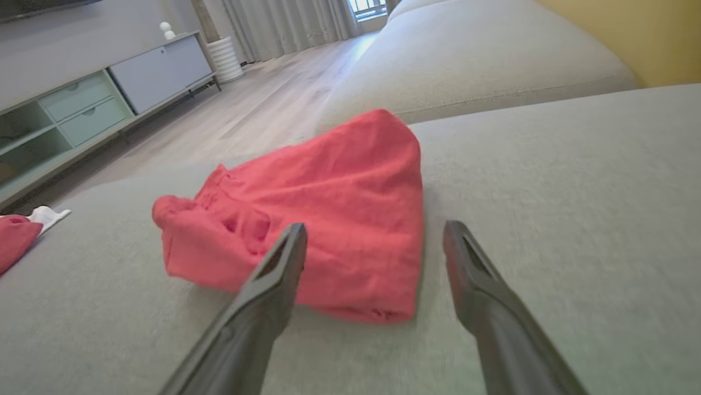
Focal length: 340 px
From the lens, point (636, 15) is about 1.6 feet away.
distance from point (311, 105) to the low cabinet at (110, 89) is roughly 4.2 feet
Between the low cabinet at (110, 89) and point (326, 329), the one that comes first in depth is point (326, 329).
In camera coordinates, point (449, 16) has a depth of 3.3 feet.
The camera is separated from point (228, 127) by 6.8 feet.
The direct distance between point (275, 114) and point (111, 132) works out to 3.4 feet.
